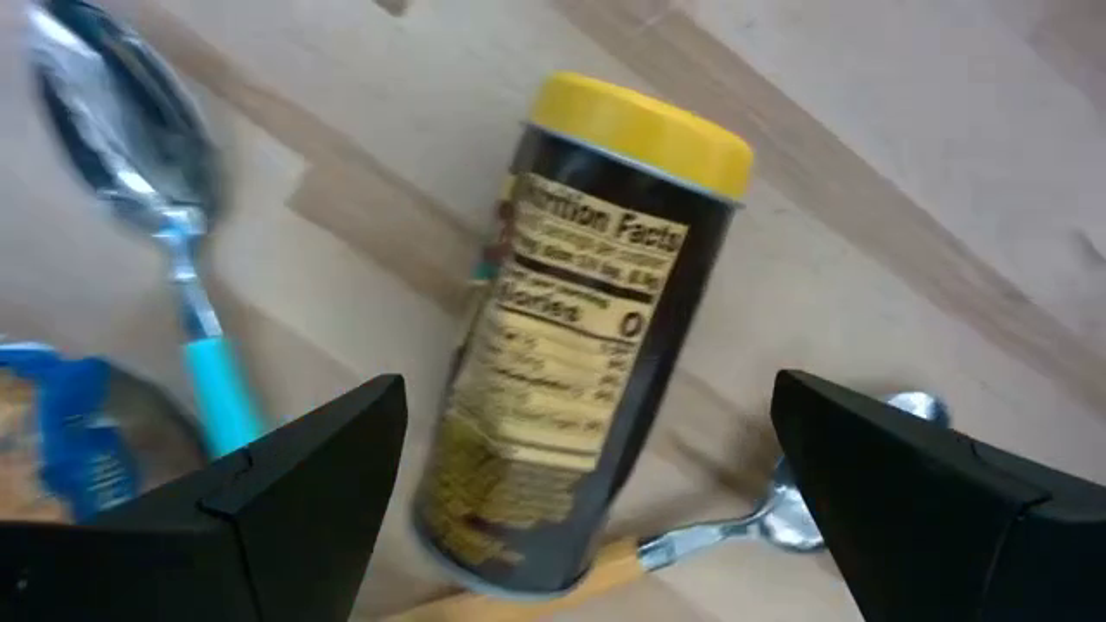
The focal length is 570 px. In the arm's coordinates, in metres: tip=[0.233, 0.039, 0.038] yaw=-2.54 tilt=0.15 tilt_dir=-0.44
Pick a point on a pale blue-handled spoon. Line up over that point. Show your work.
Pale blue-handled spoon: at (121, 109)
Spot straight below the gripper: (604, 389)
Gap right in the image: about -0.119 m
Gap up in the image: about 0.058 m
Image right, in the arm's axes = (cos(yaw), sin(yaw)) = (cos(-2.54), sin(-2.54)) = (-0.824, -0.566)
Image up, in the arm's axes = (-sin(yaw), cos(yaw)) = (0.566, -0.824)
Move = gap right * image right + gap up * image up = -0.119 * (-0.824, -0.566) + 0.058 * (0.566, -0.824) = (0.131, 0.020) m
New position = tip + move = (0.233, 0.039) + (0.131, 0.020) = (0.364, 0.059) m
Length of the move = sqrt(0.131^2 + 0.020^2) = 0.133 m
Lined up to begin with (within 0.02 m)? 0.133 >= 0.02, so no
